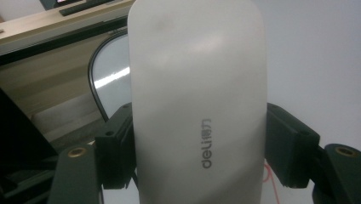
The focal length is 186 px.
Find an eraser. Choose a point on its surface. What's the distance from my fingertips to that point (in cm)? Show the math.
Where the fingertips would meet: at (196, 114), depth: about 11.4 cm
Eraser: at (196, 102), depth: about 7.8 cm
Ahead = object depth - fingertip depth = 7.8 - 11.4 = -3.6 cm
Right of the fingertips: about -0.3 cm
Down from the fingertips: about -0.7 cm
Total distance = sqrt(ahead^2 + right^2 + down^2) = sqrt((-3.6)^2 + (-0.3)^2 + (-0.7)^2) = 3.7 cm
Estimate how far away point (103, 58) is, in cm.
13.7
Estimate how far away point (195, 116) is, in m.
0.08
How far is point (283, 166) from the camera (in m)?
0.07
